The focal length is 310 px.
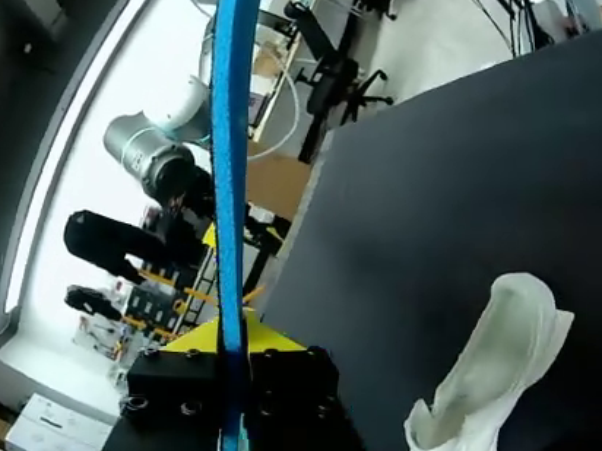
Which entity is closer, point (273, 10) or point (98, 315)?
point (98, 315)

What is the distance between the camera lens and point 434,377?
35.0 centimetres

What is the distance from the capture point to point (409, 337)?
0.425 m

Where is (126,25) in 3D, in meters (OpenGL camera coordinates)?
(-1.756, 2.148, -2.381)

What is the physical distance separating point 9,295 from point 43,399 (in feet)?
3.940

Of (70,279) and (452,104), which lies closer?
(452,104)

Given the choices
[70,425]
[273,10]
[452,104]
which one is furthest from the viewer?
[273,10]

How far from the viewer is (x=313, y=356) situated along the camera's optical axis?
91mm

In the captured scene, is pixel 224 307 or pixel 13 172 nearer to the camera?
pixel 224 307

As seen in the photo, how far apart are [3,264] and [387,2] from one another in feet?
16.214

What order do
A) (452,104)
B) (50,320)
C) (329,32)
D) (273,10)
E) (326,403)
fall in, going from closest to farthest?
(326,403)
(452,104)
(50,320)
(273,10)
(329,32)

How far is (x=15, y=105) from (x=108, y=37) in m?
1.222

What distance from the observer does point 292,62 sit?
8.832ft

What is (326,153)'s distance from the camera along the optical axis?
3.280ft

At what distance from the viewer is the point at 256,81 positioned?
9.636 ft

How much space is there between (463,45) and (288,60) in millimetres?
1726

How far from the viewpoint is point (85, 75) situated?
7.055 feet

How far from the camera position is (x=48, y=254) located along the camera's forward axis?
2520mm

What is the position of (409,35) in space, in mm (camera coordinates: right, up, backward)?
(1038, 1581, -2200)

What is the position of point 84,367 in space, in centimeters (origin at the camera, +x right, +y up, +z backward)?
(-246.0, -179.7, -273.7)

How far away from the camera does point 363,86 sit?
2403 mm

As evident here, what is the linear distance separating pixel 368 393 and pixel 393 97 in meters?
2.278

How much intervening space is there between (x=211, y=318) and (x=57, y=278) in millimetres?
1817
